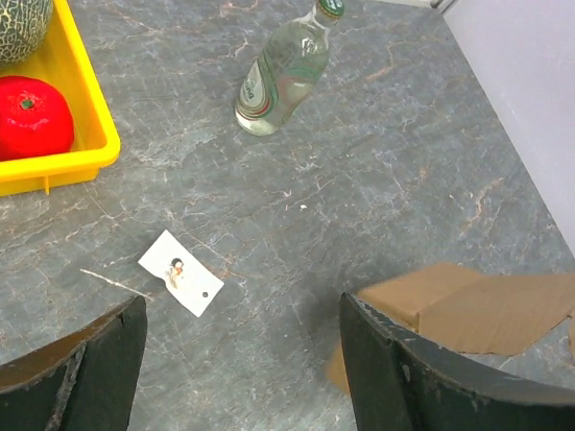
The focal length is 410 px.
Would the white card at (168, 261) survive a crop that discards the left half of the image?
No

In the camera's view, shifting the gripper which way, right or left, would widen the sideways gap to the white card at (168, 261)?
Right

